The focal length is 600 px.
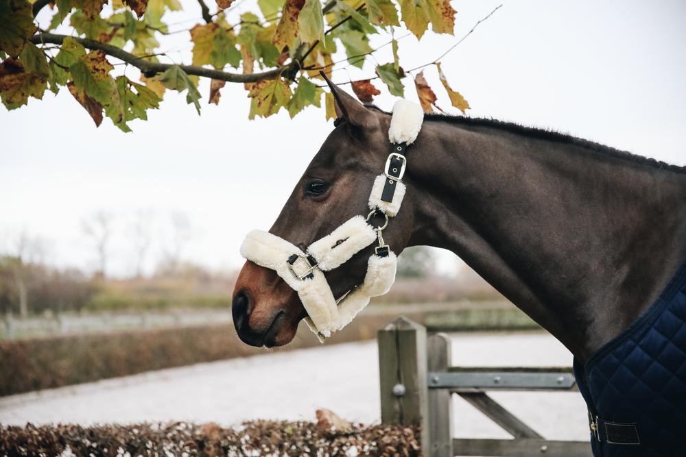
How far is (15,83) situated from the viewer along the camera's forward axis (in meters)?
2.37

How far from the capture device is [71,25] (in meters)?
2.88

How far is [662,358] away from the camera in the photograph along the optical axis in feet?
5.42

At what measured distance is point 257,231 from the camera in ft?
6.51

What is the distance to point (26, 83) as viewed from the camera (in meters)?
2.37

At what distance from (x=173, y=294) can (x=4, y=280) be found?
6.74 m

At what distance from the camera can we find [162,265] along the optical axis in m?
49.6

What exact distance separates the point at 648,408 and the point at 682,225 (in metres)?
0.56

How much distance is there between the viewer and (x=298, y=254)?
1915mm

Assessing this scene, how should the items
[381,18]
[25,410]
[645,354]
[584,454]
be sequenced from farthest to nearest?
1. [25,410]
2. [584,454]
3. [381,18]
4. [645,354]

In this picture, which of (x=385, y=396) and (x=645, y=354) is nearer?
(x=645, y=354)

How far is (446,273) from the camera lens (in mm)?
53250

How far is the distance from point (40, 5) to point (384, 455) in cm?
262

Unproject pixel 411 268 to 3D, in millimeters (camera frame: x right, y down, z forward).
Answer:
(5526, 3276, 48312)

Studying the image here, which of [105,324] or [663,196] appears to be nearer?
[663,196]

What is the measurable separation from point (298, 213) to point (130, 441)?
2119mm

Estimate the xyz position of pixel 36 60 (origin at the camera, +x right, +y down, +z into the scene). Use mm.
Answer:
(-1135, -622, 2207)

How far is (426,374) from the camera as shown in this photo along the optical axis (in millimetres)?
3309

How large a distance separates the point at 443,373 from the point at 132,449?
5.88 feet

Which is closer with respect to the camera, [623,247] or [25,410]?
[623,247]

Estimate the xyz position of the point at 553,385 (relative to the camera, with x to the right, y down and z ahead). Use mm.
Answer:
(1136, 846, 3215)

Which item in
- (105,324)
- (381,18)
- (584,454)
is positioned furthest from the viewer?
(105,324)

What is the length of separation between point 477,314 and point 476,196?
90.3 ft
